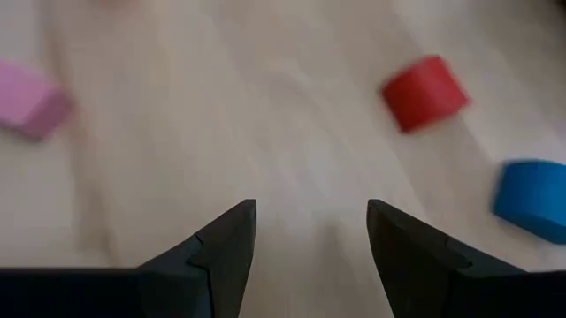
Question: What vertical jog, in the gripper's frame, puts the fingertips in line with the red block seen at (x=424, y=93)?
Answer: Move 3.8 centimetres up.

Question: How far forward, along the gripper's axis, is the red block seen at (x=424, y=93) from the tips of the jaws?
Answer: Still 4.5 centimetres.

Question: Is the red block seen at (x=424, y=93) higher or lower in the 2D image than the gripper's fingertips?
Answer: In the 2D image, the red block seen at (x=424, y=93) appears higher than the gripper's fingertips.

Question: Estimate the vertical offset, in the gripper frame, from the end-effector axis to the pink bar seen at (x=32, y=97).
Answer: Go 3.8 centimetres up.

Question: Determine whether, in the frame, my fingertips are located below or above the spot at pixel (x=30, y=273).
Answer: In the frame, the fingertips are above the spot at pixel (x=30, y=273).

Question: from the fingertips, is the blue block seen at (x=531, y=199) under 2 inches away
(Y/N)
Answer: N

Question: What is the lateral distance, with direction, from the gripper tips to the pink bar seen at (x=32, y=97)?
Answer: Should be 12.1 centimetres to the left.

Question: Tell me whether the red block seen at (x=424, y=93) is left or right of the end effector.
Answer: For the red block seen at (x=424, y=93), it's right.

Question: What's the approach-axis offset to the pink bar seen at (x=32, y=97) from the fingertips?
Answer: 3.0 centimetres.

